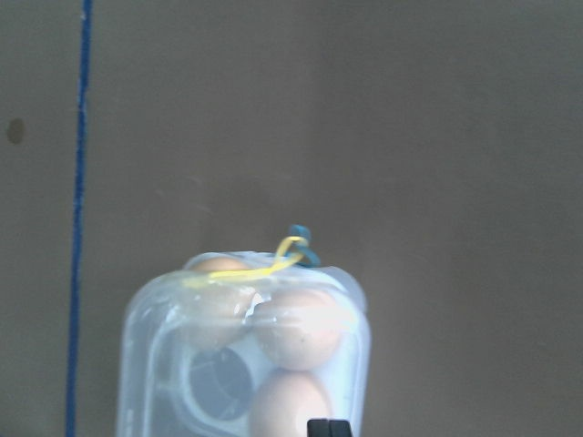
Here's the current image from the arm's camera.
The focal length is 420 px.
Tell me how far into the scene the point at (216, 225) sits, measured from the camera. A rough figure will do. Answer in a sentence. -> The point at (216, 225) lies at roughly 0.27 m from the camera.
How far does the point at (142, 276) sit from the point at (566, 212)? A rough figure will do. Answer in a sentence. -> Measured point to point, the point at (566, 212) and the point at (142, 276) are 0.26 m apart.
Who's closer to the camera, the point at (326, 66) or the point at (142, 276)? Answer in a sentence. -> In the comparison between the point at (326, 66) and the point at (142, 276), the closer to the camera is the point at (326, 66).
